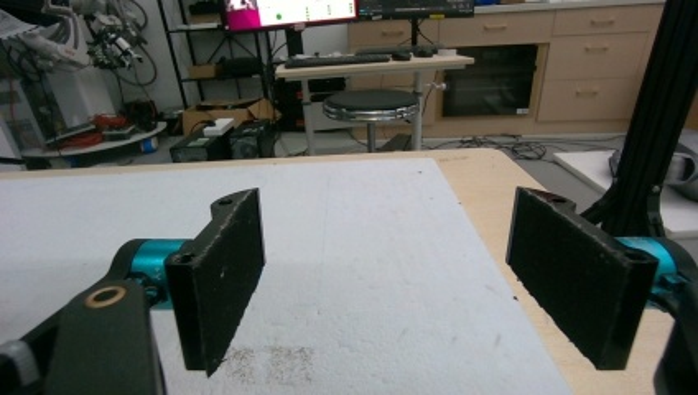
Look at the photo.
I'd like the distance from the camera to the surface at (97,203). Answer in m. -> 0.4
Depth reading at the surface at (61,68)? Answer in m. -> 2.4
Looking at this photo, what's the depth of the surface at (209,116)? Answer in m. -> 2.5
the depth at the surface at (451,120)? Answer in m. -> 2.7
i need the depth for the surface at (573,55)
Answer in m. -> 2.4
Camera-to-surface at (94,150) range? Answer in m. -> 2.5
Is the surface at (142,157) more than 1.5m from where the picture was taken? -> Yes
